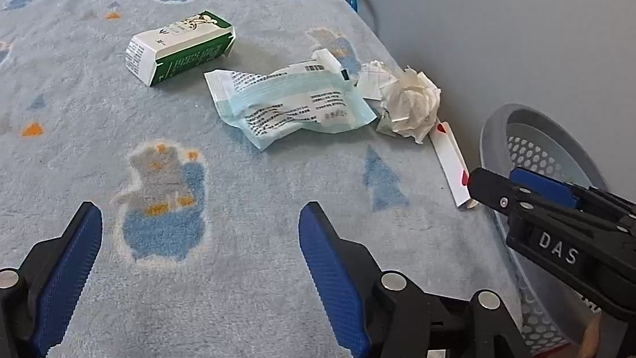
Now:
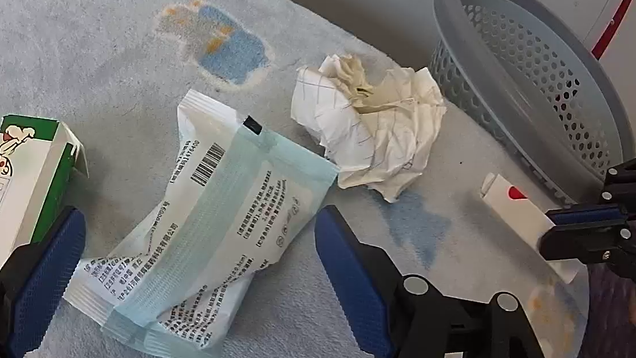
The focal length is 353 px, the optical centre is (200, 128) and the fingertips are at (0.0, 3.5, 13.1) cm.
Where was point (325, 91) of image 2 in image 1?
[383, 75]
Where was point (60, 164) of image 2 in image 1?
[222, 38]
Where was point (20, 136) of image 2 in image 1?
[208, 20]
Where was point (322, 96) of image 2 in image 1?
[381, 77]
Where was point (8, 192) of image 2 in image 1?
[189, 33]
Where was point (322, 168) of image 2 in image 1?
[368, 114]
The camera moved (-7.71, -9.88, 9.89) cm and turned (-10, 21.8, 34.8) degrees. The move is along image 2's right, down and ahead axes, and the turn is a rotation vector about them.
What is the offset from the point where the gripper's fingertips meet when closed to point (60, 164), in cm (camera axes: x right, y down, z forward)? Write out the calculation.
Match in image 1: (222, 38)
Lens distortion: small
Corrected for the turn = (222, 38) rotated by (10, -21.8, -34.8) degrees = (3, 9)
Parallax in y = 9 - 164 = -155 px
Pixels from centre = 9 - 128 = -119 px
Depth = (focal length * move down - pixels from centre * move ahead) / parallax = (353 * (-9.88) - (-119) * 9.89) / (-155) = (-3487.64 - (-1176.91)) / (-155) = -2310.73 / (-155) = 14.9 cm
Right of the camera ~ -6.2 cm
Down from the camera ~ 1.6 cm
From the fingertips = (right, down, depth) - fingertips = (-6.2, 1.6, 14.9) - (0.0, 3.5, 13.1) = (-6.2, -1.9, 1.8) cm
If I closed now, would that point be between the fingertips? no
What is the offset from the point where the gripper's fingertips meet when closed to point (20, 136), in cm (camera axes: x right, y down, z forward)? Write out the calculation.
Match in image 1: (208, 20)
Lens distortion: noticeable, but triangulation still works here
Corrected for the turn = (208, 20) rotated by (10, -21.8, -34.8) degrees = (-27, -2)
Parallax in y = -2 - 136 = -138 px
Pixels from centre = -2 - 128 = -130 px
Depth = (focal length * move down - pixels from centre * move ahead) / parallax = (353 * (-9.88) - (-130) * 9.89) / (-138) = (-3487.64 - (-1285.7)) / (-138) = -2201.94 / (-138) = 16.0 cm
Right of the camera ~ -9.0 cm
Down from the camera ~ 0.4 cm
From the fingertips = (right, down, depth) - fingertips = (-9.0, 0.4, 16.0) - (0.0, 3.5, 13.1) = (-9.0, -3.1, 2.9) cm
If I closed now, would that point be between the fingertips? no
